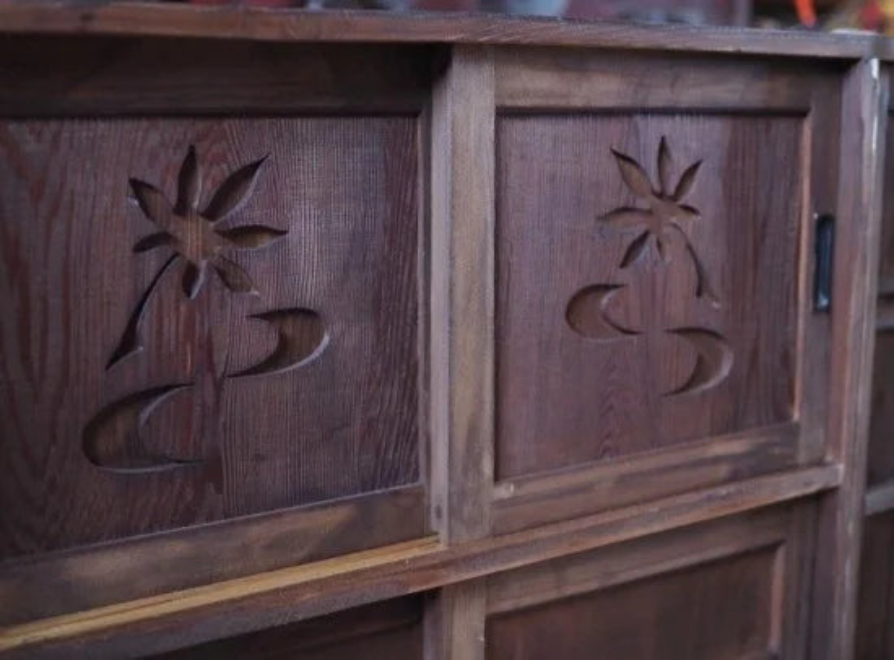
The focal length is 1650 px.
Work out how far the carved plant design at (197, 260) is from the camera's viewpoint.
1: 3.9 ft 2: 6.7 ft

1

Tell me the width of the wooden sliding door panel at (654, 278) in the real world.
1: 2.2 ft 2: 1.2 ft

2

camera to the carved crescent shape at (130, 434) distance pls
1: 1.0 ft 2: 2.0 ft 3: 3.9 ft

3

